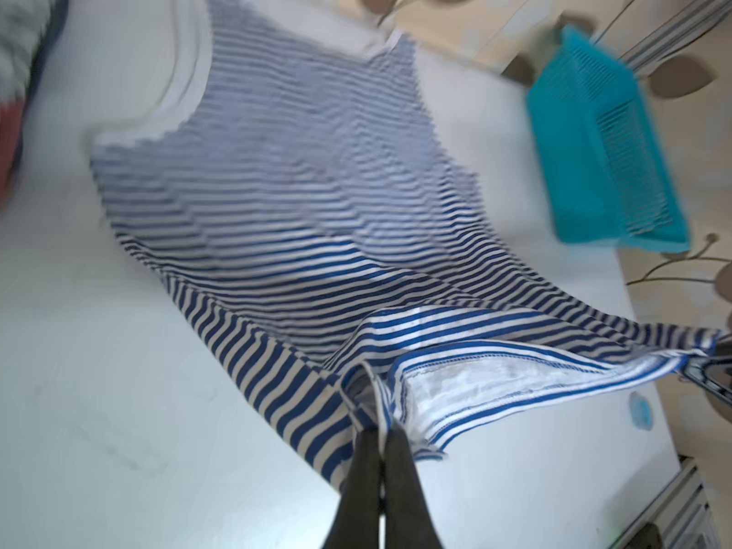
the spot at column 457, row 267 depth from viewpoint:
388 millimeters.
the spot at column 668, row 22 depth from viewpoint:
512 millimeters.
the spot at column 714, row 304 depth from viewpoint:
516 millimeters.
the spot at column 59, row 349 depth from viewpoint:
217 millimeters.
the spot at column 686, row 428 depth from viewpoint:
559 millimeters.
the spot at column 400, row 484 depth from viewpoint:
71 millimeters.
